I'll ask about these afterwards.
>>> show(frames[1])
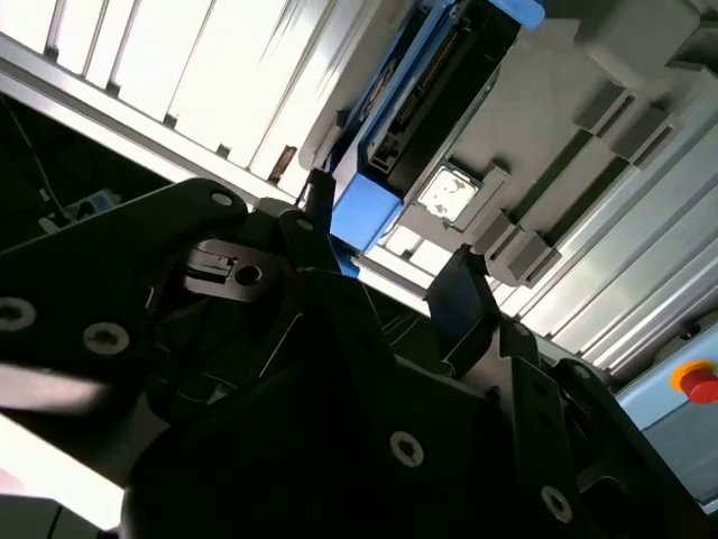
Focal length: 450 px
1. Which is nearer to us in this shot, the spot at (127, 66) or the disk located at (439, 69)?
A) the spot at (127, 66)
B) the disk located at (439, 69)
B)
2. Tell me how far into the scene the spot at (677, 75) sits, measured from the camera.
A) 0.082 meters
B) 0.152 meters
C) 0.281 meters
C)
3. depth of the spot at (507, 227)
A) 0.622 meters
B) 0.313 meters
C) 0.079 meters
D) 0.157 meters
B)
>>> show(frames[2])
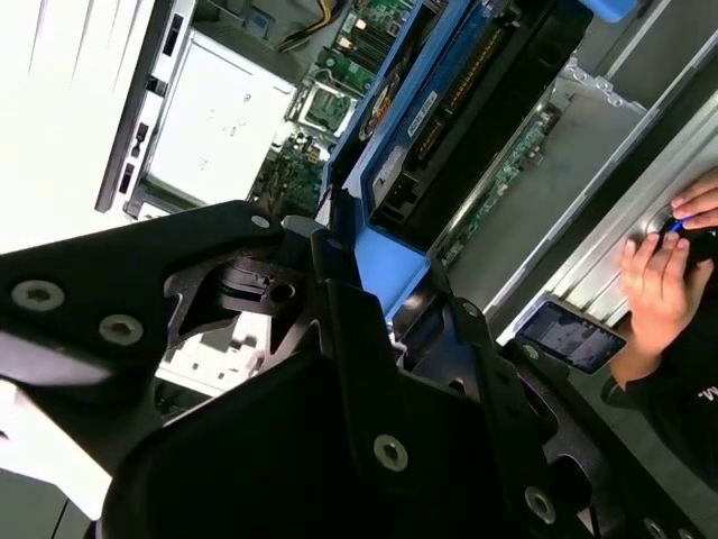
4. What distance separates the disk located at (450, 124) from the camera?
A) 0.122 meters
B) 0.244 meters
A)
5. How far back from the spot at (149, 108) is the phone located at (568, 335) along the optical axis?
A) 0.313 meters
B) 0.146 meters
A)
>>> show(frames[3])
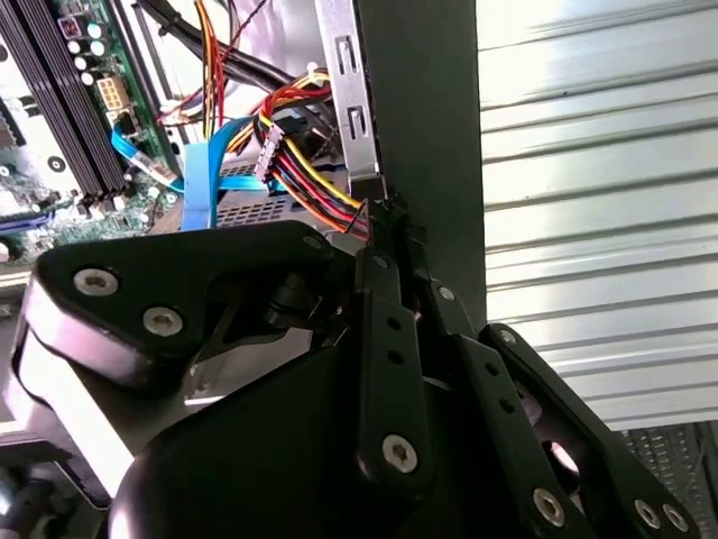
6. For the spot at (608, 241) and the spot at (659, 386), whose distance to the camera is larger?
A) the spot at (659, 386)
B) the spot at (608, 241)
A)
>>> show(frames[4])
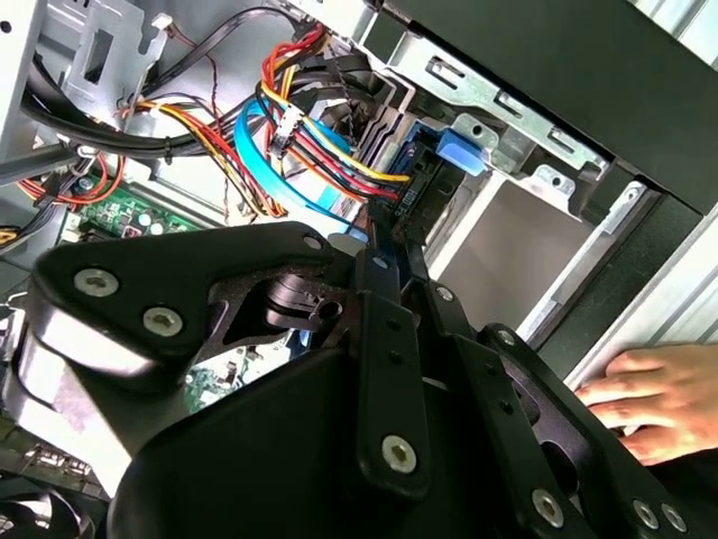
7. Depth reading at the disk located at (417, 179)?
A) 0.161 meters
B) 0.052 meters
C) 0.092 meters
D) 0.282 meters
A)
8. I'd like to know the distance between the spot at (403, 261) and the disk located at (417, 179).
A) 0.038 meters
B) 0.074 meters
A)
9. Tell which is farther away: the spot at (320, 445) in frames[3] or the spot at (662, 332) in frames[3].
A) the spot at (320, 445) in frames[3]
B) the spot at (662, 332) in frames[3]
B)
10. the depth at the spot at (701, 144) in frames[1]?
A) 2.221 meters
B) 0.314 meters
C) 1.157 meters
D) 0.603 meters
B)
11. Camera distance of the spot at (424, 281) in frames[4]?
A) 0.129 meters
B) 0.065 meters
A)
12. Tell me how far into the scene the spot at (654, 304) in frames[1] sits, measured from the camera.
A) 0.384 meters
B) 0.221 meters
A)
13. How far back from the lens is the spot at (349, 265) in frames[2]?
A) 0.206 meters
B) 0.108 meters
B)
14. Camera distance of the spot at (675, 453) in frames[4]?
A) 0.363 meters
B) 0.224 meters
A)
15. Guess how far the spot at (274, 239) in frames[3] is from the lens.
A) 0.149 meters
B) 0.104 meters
B)
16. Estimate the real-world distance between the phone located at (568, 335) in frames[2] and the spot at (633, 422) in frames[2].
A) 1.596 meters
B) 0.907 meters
A)
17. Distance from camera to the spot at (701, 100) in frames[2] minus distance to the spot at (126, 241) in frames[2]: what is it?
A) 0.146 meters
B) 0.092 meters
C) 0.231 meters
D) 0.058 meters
C)
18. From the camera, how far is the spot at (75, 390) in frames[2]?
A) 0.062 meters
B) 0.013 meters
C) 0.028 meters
A)
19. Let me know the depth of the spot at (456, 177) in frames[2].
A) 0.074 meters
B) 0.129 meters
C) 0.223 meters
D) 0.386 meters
B)
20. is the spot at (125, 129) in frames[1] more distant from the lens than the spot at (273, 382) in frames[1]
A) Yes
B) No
A)
